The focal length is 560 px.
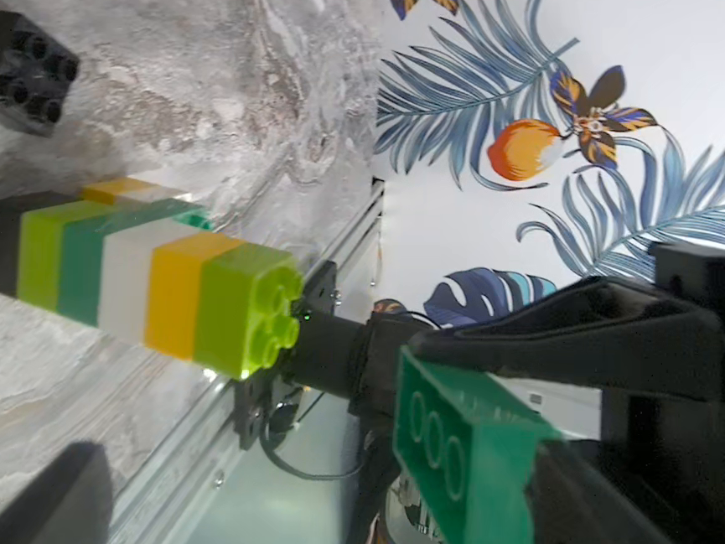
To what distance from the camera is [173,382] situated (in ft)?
1.200

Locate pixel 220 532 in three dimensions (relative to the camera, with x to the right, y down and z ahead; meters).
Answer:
(-0.118, 0.192, 0.495)

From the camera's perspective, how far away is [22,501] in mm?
82

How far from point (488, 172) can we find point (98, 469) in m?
0.677

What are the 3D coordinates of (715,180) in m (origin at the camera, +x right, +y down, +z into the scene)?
(0.396, -0.102, 0.660)

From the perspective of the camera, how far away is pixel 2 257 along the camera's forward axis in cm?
20.2

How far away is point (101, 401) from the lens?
0.300 metres

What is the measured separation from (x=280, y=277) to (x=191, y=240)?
35 mm

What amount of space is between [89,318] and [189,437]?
0.227 meters

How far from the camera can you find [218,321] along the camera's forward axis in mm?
179

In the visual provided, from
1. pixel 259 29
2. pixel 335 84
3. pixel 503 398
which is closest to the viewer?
pixel 503 398

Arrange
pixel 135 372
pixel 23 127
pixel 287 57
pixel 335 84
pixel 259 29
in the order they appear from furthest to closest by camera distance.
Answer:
pixel 335 84 → pixel 287 57 → pixel 259 29 → pixel 135 372 → pixel 23 127

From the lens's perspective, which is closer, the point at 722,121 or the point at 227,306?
the point at 227,306

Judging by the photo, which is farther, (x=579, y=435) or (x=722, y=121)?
(x=722, y=121)

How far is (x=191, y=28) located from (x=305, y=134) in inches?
7.44

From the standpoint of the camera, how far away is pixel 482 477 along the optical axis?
0.488 feet

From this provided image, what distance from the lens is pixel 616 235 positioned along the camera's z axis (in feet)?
2.351

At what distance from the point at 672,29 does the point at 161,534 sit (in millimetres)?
655

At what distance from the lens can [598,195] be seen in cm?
70.2

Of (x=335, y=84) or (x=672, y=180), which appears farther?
(x=672, y=180)

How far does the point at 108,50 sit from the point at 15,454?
0.170 m

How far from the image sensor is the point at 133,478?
13.76 inches

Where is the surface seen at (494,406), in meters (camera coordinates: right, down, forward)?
(0.033, 0.030, 0.155)
